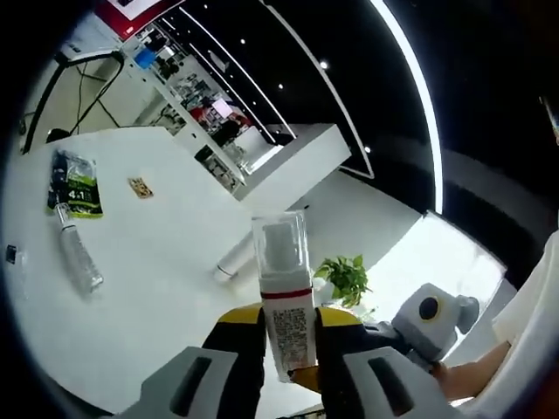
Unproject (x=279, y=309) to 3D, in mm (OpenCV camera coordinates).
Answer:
(-4, 46, 87)

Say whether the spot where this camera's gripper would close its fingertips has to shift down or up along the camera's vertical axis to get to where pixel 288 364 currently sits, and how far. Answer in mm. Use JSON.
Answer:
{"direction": "down", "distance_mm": 39}

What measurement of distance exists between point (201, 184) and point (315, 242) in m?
2.761

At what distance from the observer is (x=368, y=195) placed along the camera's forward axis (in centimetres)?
337.0

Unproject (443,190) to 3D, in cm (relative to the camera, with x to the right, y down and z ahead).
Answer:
(197.2, -36.9, 169.4)

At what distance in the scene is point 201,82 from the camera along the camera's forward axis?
3863 millimetres

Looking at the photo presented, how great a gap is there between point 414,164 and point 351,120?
124.2 centimetres

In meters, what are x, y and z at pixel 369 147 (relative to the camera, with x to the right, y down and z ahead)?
(1.468, -1.299, 2.877)

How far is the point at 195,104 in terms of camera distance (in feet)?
13.264

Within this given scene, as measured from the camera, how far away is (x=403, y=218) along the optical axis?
2640 millimetres

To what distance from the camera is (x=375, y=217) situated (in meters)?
2.968

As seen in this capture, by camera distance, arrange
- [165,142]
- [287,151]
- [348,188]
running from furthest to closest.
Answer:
[348,188]
[287,151]
[165,142]

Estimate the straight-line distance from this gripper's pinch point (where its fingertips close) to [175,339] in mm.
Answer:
197

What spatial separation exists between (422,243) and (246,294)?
9.008 ft

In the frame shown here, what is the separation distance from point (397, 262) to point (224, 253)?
255.4 centimetres

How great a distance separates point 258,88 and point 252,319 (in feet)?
18.325

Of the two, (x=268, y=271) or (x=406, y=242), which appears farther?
(x=406, y=242)

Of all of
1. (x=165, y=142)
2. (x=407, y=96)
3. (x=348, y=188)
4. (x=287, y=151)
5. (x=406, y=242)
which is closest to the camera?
(x=165, y=142)

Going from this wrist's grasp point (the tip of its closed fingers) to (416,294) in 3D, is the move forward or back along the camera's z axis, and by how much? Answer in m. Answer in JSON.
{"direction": "forward", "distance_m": 0.021}

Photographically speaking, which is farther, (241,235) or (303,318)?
(241,235)

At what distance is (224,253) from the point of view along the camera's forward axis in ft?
1.694

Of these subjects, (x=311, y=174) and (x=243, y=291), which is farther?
(x=311, y=174)

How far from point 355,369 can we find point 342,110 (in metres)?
3.131

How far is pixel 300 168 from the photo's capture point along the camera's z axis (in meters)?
3.077

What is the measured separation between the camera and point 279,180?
120.25 inches

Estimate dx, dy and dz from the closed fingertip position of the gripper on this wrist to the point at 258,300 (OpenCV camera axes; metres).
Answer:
(-0.078, 0.178, 0.357)

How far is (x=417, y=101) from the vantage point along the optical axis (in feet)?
4.598
